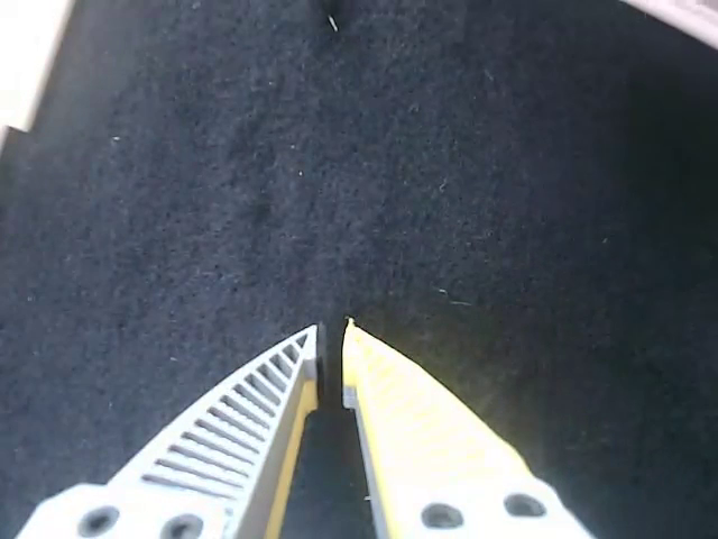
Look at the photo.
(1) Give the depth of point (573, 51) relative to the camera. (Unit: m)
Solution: 0.141 m
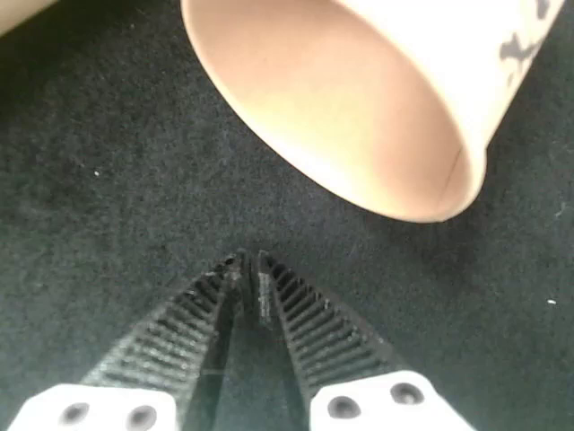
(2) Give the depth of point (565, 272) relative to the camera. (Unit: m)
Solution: 0.150 m
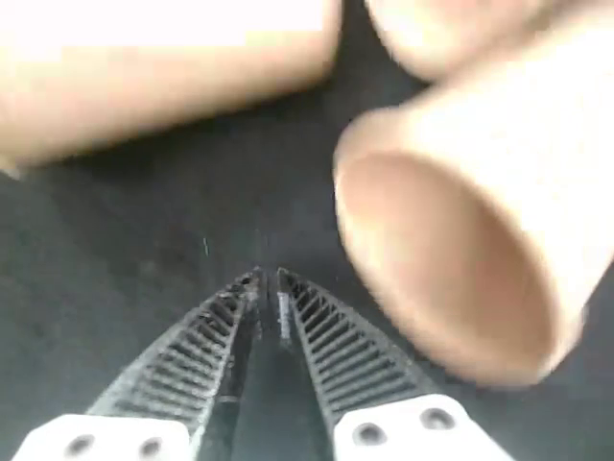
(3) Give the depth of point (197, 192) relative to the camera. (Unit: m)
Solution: 0.143 m
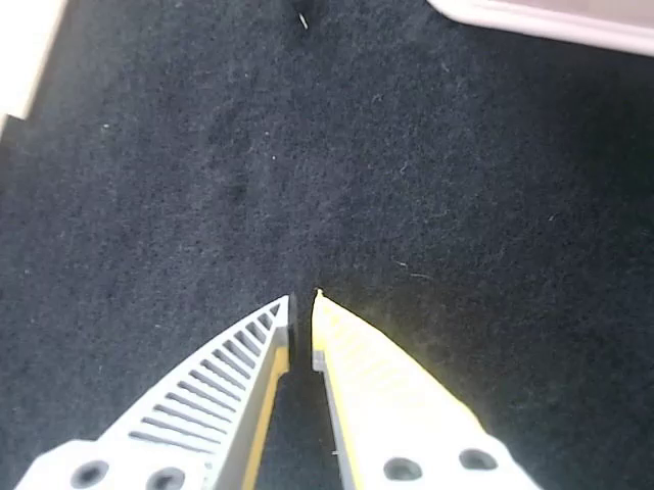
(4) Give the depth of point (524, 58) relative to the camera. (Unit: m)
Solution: 0.135 m
